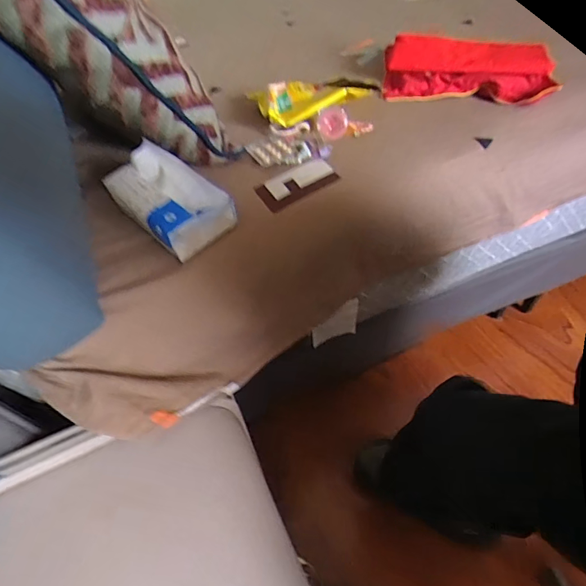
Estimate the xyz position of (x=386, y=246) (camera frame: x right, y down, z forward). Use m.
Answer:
(0.134, -0.067, 0.596)

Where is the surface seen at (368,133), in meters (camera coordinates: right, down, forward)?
(0.113, -0.238, 0.617)

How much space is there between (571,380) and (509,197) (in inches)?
20.86

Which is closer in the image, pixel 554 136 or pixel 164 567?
pixel 164 567

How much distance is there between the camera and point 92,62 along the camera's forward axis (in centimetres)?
43.9

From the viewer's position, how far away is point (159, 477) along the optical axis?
0.402m

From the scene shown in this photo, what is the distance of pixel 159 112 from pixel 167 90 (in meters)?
0.027

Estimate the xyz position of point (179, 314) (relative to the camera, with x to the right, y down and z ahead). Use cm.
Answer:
(-13.5, 2.5, 48.9)

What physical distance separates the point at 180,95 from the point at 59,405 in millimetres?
389

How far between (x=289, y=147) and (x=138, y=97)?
20.7 cm

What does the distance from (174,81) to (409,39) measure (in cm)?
45.5

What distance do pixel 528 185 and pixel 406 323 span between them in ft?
1.008

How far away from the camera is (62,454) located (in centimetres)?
42.6

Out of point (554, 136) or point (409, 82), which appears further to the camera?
point (409, 82)

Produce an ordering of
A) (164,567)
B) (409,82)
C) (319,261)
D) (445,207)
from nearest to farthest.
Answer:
(164,567), (319,261), (445,207), (409,82)

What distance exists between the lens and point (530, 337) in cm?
100.8

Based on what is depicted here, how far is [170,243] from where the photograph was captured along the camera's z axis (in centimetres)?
45.7

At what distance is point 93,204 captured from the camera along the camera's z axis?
0.561 metres

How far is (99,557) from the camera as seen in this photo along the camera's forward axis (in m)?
0.358

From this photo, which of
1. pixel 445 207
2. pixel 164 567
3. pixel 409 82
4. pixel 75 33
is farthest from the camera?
pixel 409 82

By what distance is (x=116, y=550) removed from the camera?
0.362 m

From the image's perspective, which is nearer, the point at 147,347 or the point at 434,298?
the point at 147,347

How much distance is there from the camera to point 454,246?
65.5 centimetres
